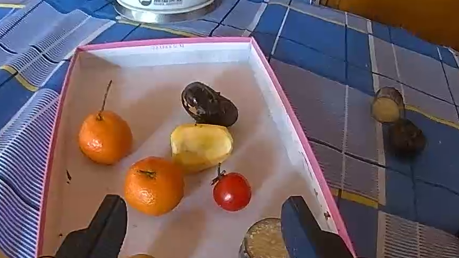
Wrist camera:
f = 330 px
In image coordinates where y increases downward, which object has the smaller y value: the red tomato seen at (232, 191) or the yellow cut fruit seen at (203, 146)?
the yellow cut fruit
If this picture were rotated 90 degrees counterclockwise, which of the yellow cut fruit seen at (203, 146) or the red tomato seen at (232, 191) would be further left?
the yellow cut fruit
